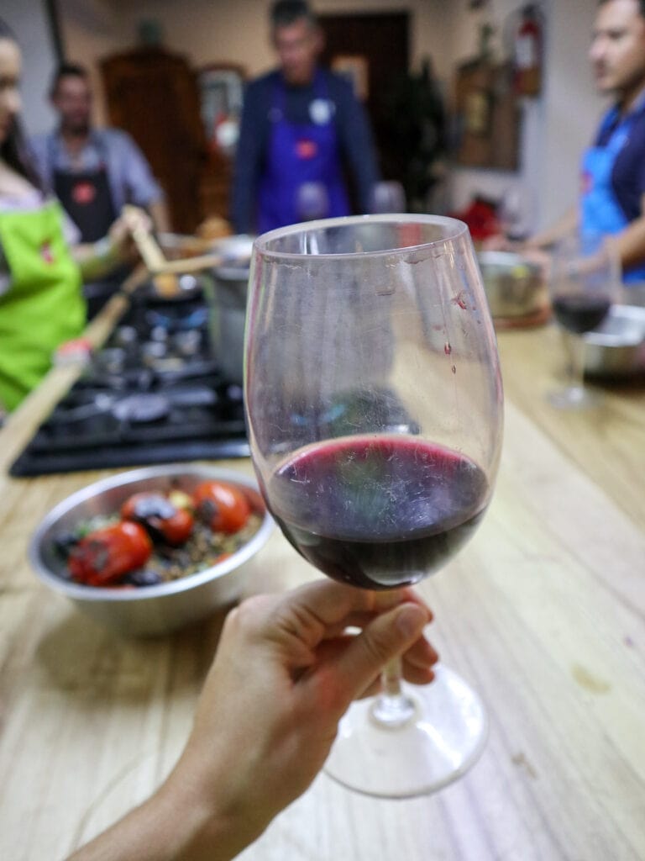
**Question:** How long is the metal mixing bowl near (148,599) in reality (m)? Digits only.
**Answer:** 0.185

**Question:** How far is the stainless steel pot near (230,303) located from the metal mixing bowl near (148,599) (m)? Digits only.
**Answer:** 0.496

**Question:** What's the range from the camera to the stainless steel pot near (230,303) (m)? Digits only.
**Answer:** 1.083

